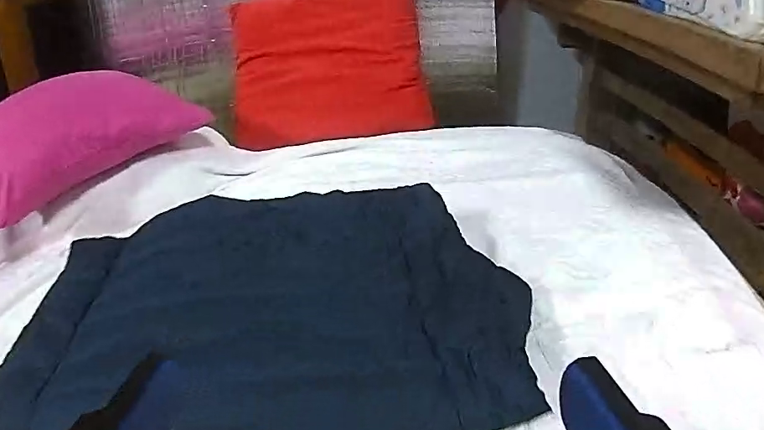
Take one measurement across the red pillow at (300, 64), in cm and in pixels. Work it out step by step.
Physical span ≈ 39.7 cm
Opposite edges: (235, 73), (419, 50)
Span in the image = √((419 − 235)² + (73 − 50)²) = 185 px
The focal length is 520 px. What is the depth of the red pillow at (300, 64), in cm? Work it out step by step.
Depth = focal length × physical span / span in the image = 520 × 39.7 / 185 = 111.6 cm
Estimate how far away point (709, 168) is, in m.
0.89
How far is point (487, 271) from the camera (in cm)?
48.3
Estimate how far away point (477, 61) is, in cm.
117.0
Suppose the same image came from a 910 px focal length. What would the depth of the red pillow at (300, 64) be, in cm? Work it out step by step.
Depth = focal length × physical span / span in the image = 910 × 39.7 / 185 = 195.3 cm
